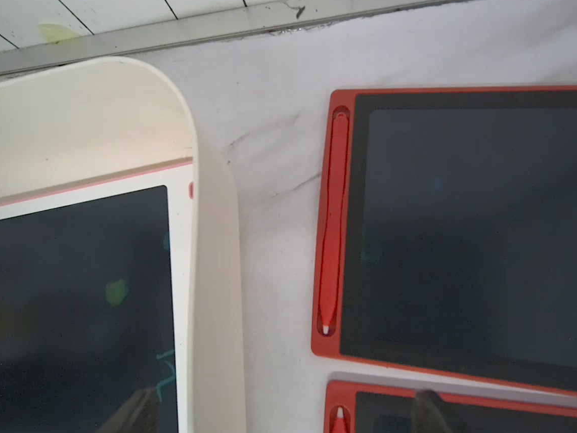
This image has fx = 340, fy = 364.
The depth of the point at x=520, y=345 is 6 in.
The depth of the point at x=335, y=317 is 7 in.
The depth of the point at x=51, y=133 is 8 in.
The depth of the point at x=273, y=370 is 7 in.
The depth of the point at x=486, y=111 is 7 in.
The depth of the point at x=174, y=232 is 8 in.
